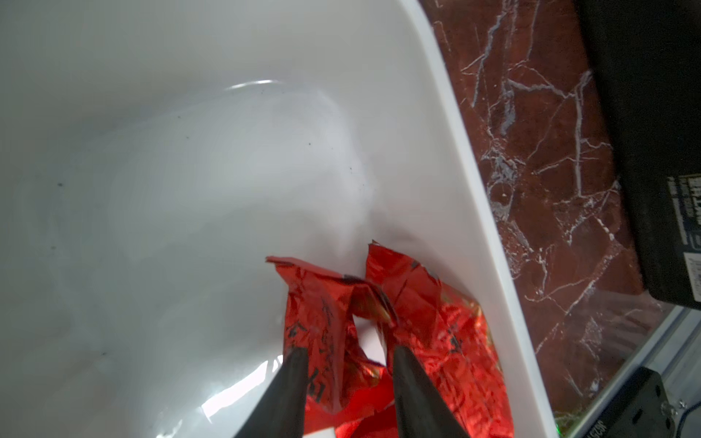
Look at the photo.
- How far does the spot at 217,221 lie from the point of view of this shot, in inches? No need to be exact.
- 5 inches.
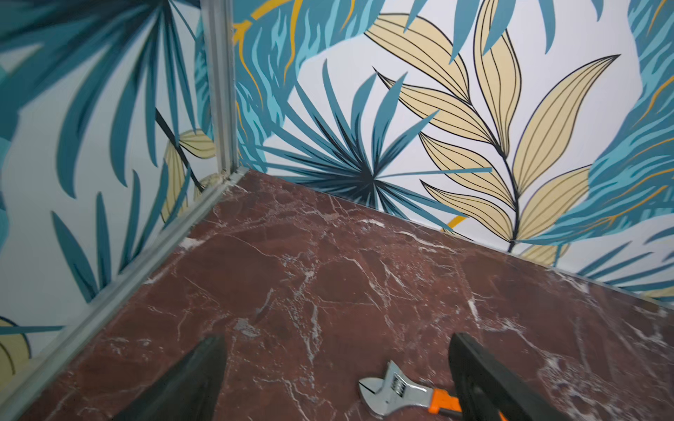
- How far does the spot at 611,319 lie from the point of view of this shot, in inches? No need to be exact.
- 17 inches.
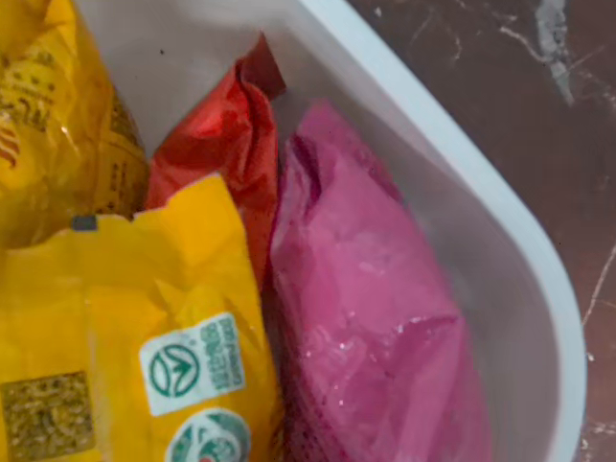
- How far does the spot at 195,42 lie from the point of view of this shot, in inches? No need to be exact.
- 6 inches.
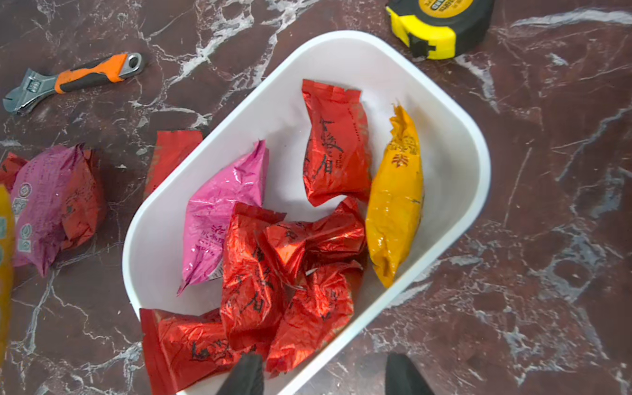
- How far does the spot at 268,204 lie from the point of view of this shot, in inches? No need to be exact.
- 11 inches.
